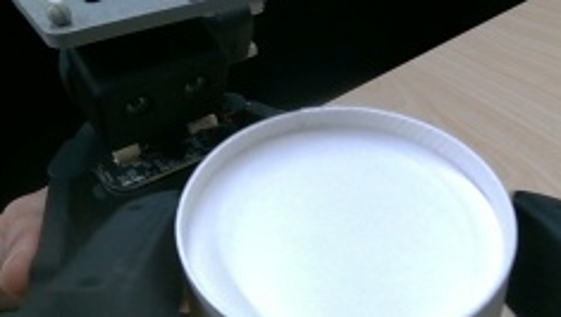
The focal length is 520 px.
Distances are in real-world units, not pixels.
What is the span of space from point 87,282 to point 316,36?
86.0 centimetres

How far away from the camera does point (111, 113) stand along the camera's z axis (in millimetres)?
154

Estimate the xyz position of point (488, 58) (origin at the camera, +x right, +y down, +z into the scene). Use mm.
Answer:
(181, -87, 451)

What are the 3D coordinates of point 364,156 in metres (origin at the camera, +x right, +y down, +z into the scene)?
(0.015, 0.000, 0.092)

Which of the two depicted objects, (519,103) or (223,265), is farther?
(519,103)

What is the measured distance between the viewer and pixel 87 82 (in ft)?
0.489

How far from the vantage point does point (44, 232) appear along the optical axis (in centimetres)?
14.8

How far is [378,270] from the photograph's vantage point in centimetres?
7.6

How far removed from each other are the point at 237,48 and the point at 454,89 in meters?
0.297

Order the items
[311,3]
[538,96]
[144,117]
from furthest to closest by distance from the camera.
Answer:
[311,3], [538,96], [144,117]

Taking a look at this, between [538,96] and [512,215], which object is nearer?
[512,215]

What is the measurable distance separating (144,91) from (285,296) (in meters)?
0.098

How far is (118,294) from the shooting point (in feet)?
0.226

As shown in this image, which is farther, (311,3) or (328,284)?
(311,3)

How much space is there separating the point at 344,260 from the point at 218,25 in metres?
0.112

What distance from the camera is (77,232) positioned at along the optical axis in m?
0.148

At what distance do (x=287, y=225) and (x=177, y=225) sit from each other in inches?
0.68

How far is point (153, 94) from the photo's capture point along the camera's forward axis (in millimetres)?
158

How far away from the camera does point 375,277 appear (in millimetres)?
76

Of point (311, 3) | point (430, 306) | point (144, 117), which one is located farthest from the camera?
point (311, 3)

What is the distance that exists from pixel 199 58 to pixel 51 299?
0.346 feet

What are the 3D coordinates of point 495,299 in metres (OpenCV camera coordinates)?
(0.031, 0.020, 0.071)

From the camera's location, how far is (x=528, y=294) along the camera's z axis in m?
0.087
